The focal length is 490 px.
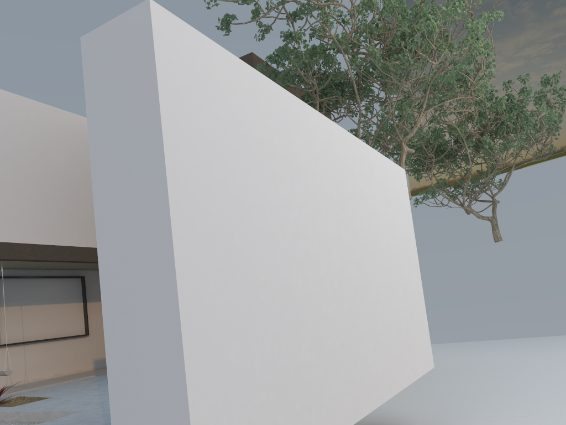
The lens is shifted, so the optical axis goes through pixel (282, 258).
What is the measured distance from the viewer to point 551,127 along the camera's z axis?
12.6m

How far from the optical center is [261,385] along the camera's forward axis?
255cm

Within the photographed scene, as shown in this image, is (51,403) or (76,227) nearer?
(51,403)

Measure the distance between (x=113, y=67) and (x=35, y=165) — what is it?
29.3ft

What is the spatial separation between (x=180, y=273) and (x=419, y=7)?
21.2 ft

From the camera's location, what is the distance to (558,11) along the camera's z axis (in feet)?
54.1

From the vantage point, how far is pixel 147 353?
2189mm

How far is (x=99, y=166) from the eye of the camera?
2384 mm

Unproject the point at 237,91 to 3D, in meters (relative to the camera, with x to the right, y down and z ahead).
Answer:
(-0.26, -0.96, 2.80)

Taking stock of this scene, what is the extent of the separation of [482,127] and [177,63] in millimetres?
12420

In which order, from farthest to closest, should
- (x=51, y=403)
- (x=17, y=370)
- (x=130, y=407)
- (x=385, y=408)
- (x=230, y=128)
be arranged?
(x=17, y=370) > (x=385, y=408) > (x=51, y=403) > (x=230, y=128) > (x=130, y=407)

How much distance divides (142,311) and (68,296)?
8974 millimetres

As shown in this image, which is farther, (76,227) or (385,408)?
(76,227)

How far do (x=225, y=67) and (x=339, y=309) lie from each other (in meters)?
1.81

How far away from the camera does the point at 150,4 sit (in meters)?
2.25

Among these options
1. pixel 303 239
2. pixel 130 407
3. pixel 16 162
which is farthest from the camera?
pixel 16 162

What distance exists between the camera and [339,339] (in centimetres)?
349

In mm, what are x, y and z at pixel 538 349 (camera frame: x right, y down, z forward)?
(5535, 1967, 10589)

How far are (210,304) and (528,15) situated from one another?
769 inches

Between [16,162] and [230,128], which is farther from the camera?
[16,162]

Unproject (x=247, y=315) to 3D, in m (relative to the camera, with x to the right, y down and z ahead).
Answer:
(-0.19, 0.29, 2.54)

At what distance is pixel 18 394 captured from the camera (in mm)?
7013

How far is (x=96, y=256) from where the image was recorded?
342 inches
